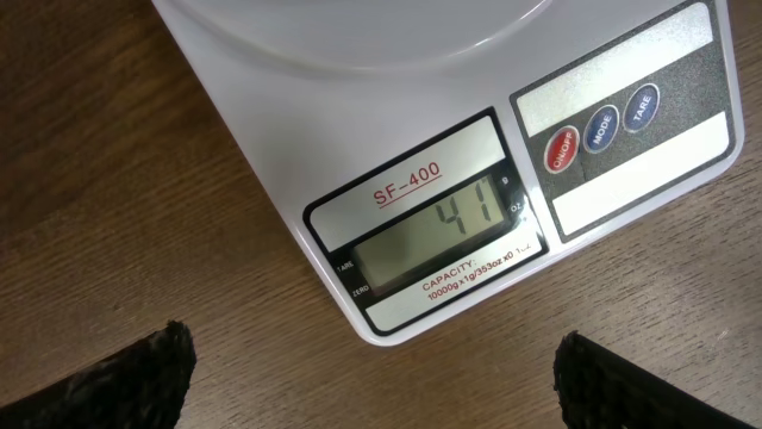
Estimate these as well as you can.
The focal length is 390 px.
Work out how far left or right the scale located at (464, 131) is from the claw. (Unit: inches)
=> 1.0 inches to the right
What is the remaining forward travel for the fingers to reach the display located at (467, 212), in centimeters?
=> 4.5 centimeters
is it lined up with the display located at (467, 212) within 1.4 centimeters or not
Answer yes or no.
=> no
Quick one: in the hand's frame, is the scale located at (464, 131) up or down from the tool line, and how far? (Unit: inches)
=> 1.7 inches up
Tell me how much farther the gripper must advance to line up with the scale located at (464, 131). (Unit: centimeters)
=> 4.8 centimeters
